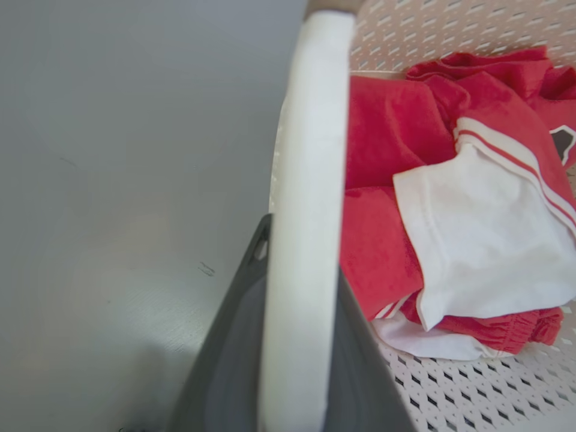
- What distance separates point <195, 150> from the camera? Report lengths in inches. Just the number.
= 12.7
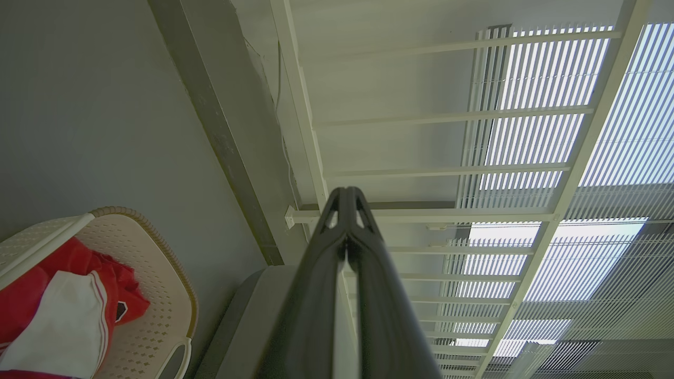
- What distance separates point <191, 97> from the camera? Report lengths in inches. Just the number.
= 24.4
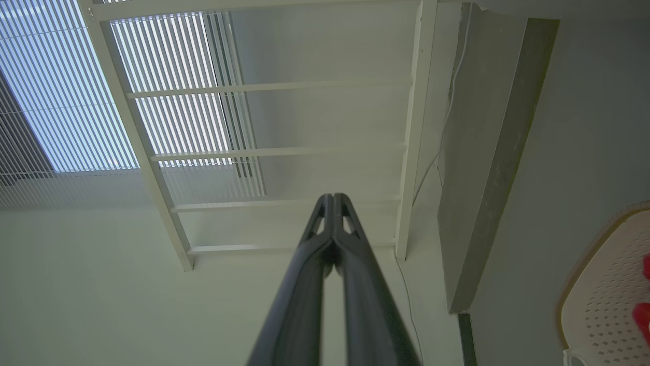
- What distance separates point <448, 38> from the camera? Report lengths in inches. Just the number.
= 30.8
